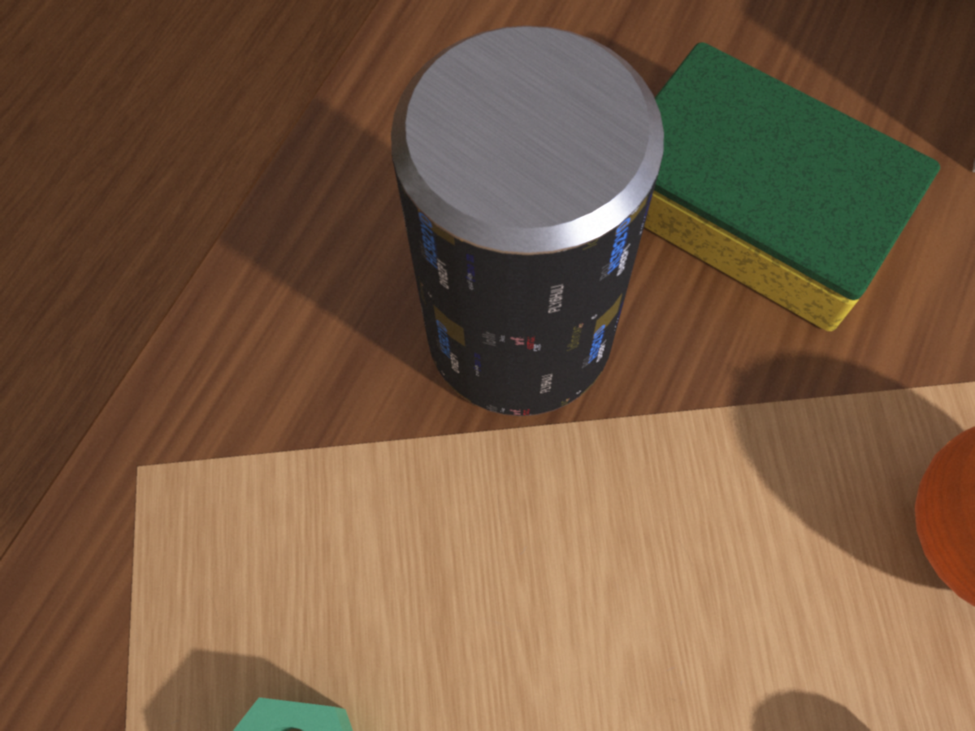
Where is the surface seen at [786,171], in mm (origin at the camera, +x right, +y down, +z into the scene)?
(103, -67, 320)

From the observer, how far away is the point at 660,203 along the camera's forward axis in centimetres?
32.8

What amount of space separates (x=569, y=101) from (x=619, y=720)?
184 millimetres

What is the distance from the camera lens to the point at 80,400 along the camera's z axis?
4.191 ft

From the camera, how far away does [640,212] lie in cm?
22.2

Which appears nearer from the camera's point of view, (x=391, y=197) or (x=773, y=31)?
(x=391, y=197)

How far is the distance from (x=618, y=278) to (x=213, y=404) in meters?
0.157

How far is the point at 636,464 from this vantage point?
0.313 metres

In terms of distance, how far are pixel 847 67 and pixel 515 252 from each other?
9.24 inches

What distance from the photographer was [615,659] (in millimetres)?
290

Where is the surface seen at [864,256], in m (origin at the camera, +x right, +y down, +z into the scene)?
(0.125, -0.036, 0.307)

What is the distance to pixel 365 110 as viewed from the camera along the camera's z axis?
0.371 metres

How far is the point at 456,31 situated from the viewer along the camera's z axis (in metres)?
0.386

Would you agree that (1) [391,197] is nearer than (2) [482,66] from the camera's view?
No

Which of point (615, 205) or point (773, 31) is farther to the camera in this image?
point (773, 31)

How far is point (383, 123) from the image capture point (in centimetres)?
36.9

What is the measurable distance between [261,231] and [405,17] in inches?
4.54

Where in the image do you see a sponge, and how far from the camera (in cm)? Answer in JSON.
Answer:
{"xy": [779, 186], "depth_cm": 31.7}
